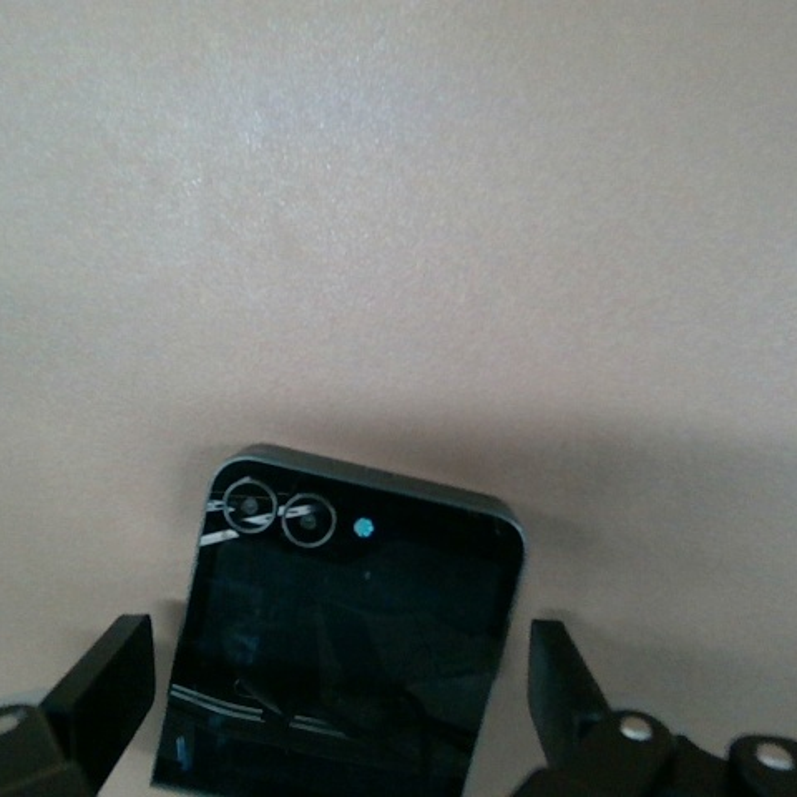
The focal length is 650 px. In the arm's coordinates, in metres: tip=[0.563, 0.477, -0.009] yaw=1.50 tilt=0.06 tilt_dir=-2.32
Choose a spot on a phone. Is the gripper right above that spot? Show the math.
Phone: pixel (342, 638)
Spot straight below the gripper: (347, 634)
Error right in the picture ≈ 0.001 m
Error up in the picture ≈ 0.009 m
Picture right, in the arm's axes = (cos(yaw), sin(yaw)) = (cos(1.50), sin(1.50)) = (0.071, 0.997)
Picture up, in the arm's axes = (-sin(yaw), cos(yaw)) = (-0.997, 0.071)
Move = error right * picture right + error up * picture up = 0.001 * (0.071, 0.997) + 0.009 * (-0.997, 0.071) = (-0.009, 0.002) m
Target = tip + move = (0.563, 0.477) + (-0.009, 0.002) = (0.554, 0.479) m
Length of the move = sqrt((-0.009)^2 + 0.002^2) = 0.009 m
Lined up (within 0.02 m)? 0.009 < 0.02, so yes
